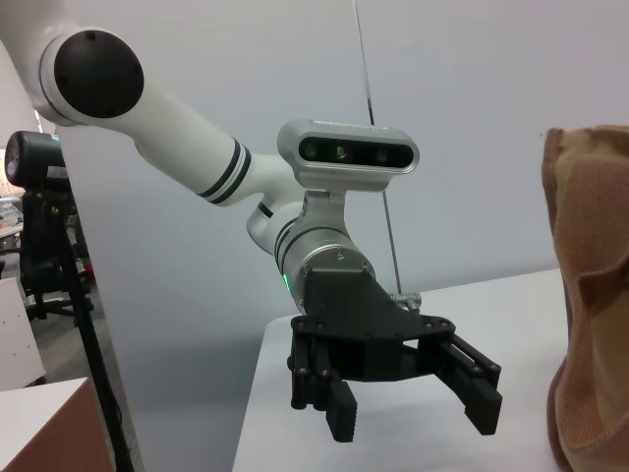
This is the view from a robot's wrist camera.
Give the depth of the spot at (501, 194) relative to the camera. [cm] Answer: 81.2 centimeters.
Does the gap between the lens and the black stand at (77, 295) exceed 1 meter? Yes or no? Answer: yes
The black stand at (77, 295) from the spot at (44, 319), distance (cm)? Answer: ~249.5 centimeters
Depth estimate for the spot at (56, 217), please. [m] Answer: I'd estimate 1.580 meters.
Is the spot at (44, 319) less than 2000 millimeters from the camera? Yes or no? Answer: no
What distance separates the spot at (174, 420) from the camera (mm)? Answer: Depth: 882 millimeters.
